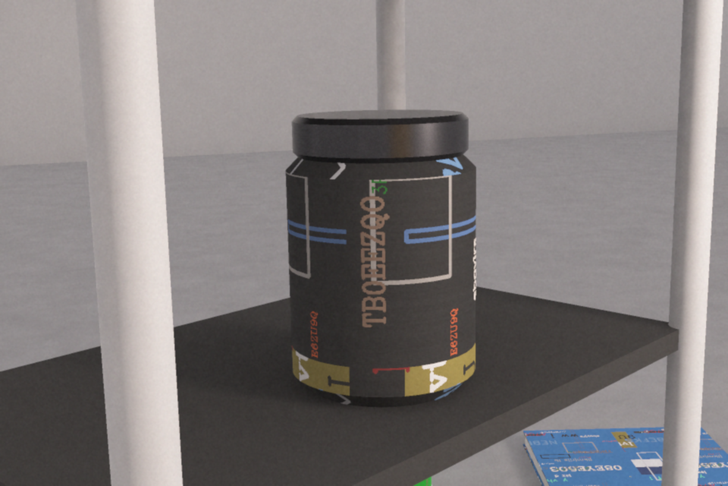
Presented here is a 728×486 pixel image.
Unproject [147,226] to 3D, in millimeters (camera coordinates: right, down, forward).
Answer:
(-47, -4, 200)

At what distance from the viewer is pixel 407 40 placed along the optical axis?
3449 millimetres

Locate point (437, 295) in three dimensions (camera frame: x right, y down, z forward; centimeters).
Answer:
(2.6, 1.8, 32.4)

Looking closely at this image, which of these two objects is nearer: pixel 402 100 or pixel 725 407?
pixel 402 100

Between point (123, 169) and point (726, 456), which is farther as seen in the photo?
point (726, 456)

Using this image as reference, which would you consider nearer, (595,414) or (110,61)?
(110,61)

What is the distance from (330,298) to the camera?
0.324m

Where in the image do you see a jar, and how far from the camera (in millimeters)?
[382,255], 315 millimeters

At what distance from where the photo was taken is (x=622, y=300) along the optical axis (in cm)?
118.5

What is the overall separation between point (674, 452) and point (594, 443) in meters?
0.291

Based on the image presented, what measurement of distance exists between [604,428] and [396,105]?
359mm

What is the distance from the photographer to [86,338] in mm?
1062

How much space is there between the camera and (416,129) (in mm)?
312

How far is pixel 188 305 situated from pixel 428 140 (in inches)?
36.44

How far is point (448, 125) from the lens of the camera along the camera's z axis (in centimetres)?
32.0

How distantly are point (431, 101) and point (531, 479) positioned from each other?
293.6 centimetres

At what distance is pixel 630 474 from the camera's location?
2.167 feet

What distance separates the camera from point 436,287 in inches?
12.71
